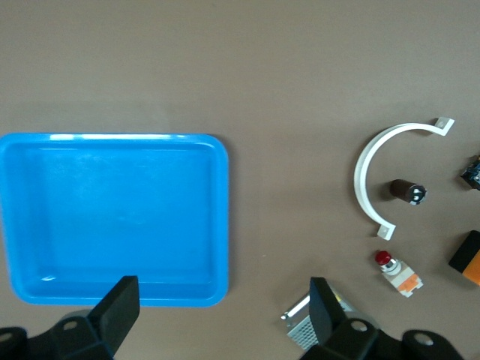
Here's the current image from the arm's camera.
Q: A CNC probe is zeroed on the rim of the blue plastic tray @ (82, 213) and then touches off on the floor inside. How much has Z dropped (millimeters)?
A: 29 millimetres
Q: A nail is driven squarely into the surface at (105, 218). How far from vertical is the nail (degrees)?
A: 0 deg
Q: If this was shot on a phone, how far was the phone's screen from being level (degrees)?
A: 10 deg
